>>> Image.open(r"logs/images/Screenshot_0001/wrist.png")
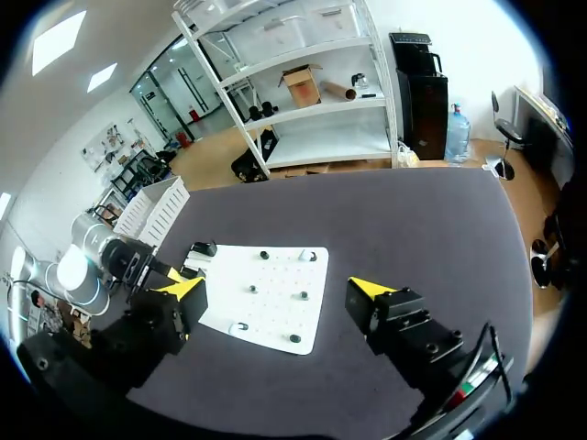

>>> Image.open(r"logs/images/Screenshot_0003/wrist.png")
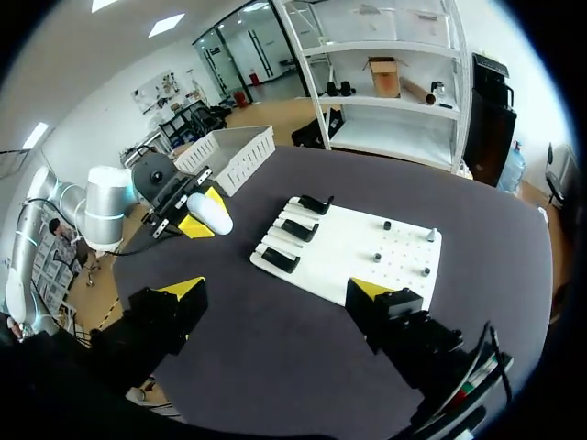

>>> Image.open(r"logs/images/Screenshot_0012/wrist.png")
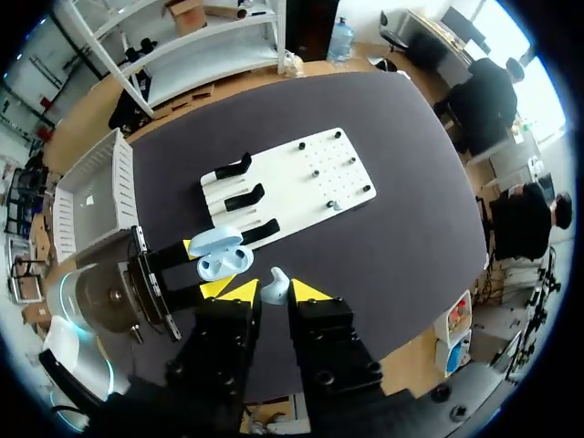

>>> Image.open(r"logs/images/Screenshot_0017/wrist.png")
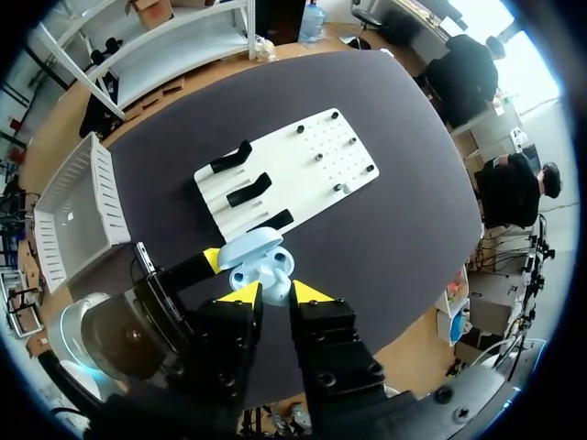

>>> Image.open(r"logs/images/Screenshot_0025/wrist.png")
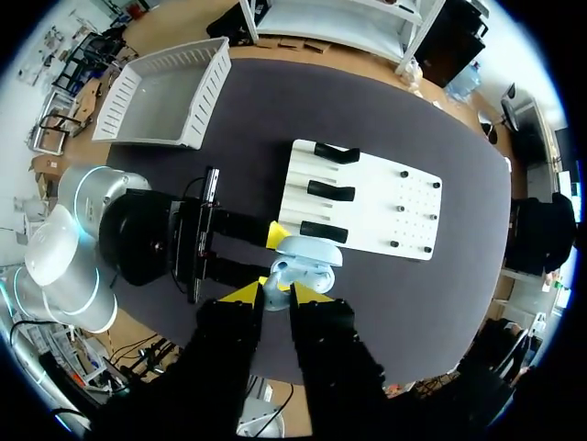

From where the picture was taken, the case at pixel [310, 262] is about 13.8 cm away.
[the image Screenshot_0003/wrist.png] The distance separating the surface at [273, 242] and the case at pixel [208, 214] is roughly 17.6 cm.
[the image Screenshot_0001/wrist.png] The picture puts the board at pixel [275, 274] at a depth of 28.9 cm.
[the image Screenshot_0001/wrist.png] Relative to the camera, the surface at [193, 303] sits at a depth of 8.7 cm.
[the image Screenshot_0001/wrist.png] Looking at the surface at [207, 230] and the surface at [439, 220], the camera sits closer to the surface at [439, 220].
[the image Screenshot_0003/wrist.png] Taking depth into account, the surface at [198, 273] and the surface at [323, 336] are 26.9 cm apart.
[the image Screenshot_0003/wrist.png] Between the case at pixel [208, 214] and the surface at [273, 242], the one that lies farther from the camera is the surface at [273, 242].
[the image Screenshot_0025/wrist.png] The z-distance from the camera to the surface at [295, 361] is 30.9 cm.
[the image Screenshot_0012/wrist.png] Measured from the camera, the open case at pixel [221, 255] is 15.5 cm away.
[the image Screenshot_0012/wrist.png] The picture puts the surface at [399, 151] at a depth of 35.7 cm.
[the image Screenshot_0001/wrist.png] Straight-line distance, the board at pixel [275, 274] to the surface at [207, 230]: 22.9 cm.
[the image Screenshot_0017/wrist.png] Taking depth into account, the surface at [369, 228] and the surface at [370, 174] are 9.8 cm apart.
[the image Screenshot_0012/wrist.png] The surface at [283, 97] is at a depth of 37.7 cm.
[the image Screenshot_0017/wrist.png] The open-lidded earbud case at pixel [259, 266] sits 13.3 cm from the camera.
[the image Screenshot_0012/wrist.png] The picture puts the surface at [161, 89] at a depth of 110.4 cm.
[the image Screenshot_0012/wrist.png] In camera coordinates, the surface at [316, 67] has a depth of 129.7 cm.
